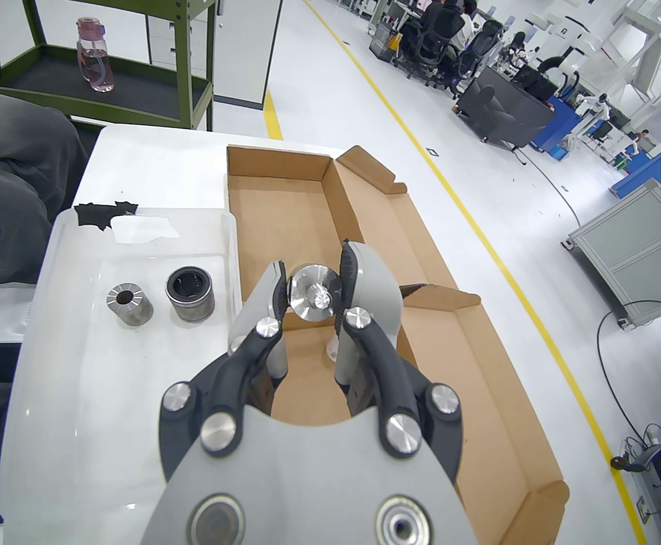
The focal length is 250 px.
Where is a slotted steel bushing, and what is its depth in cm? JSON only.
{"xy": [129, 306], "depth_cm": 28.5}
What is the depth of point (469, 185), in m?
2.22
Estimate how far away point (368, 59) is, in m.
3.41
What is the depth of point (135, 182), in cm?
43.5
